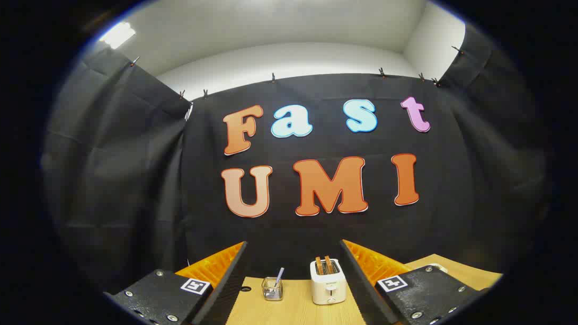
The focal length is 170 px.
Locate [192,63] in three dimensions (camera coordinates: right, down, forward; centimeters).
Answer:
(-112.5, -133.8, 146.8)

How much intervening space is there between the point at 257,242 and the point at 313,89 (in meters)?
1.03

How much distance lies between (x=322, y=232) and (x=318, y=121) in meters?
0.64

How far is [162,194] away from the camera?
30.56 inches

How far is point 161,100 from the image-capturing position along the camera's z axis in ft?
2.81

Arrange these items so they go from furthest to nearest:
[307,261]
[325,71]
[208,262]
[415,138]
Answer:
1. [325,71]
2. [415,138]
3. [307,261]
4. [208,262]

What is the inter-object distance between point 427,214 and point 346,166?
54.1cm

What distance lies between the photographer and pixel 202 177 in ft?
2.91

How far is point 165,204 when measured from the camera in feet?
2.51

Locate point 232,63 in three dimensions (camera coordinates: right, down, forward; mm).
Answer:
(-542, -1094, 1350)

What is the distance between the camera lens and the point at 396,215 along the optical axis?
682mm

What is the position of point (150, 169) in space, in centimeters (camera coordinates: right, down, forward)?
(-76.0, 3.1, 72.7)

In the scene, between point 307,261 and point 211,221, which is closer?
point 307,261

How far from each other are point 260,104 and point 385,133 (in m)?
0.74

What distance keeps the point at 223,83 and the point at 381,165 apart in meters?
1.36

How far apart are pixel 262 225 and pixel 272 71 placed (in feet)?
4.26

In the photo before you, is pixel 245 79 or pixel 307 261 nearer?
pixel 307 261

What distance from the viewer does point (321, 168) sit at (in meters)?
0.80

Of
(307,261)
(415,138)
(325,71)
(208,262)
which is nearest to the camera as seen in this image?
(208,262)

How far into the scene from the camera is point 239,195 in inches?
32.47

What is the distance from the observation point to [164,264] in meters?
0.57

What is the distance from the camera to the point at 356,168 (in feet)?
2.55

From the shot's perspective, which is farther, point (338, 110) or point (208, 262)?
point (338, 110)
